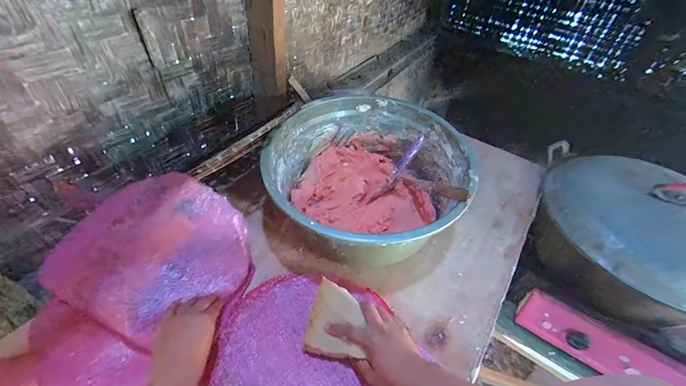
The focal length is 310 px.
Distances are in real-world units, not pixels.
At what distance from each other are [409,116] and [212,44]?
52.5cm

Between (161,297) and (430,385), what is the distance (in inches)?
16.96

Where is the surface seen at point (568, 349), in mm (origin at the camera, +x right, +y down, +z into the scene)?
(579, 401, 782)

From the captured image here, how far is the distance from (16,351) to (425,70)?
1902 millimetres

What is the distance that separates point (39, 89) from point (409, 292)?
2.485ft

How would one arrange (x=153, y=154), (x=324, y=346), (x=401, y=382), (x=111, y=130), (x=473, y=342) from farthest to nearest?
(x=153, y=154), (x=111, y=130), (x=473, y=342), (x=324, y=346), (x=401, y=382)

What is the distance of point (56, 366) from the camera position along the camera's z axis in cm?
46.8

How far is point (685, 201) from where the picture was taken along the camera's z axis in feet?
2.053

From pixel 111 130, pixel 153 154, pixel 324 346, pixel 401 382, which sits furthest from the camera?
pixel 153 154

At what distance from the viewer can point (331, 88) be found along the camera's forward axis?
1304mm

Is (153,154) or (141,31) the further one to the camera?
(153,154)

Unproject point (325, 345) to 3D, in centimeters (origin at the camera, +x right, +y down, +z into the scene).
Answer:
(-2.7, 23.8, 47.9)

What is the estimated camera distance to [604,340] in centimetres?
73.4

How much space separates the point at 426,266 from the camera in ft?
2.074

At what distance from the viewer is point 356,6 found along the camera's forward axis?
1166mm

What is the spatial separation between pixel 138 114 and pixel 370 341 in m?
0.695

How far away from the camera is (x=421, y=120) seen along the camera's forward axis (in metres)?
0.725

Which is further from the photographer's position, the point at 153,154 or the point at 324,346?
the point at 153,154

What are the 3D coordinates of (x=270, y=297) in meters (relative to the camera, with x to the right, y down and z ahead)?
(-0.132, 0.191, 0.562)

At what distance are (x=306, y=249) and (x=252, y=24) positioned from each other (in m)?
0.597

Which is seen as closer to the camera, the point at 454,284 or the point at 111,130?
the point at 454,284

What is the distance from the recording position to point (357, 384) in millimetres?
479

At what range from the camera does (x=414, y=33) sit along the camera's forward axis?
1781mm
